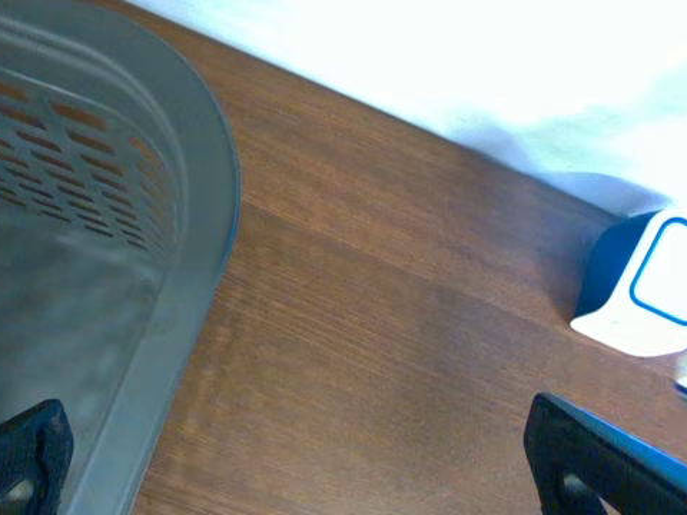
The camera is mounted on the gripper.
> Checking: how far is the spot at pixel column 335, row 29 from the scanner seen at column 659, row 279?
Roughly 366 mm
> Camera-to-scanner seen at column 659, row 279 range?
Roughly 437 mm
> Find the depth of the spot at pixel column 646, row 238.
Roughly 435 mm
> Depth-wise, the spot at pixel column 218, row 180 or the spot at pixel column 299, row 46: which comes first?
The spot at pixel column 218, row 180
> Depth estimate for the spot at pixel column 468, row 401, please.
Roughly 449 mm
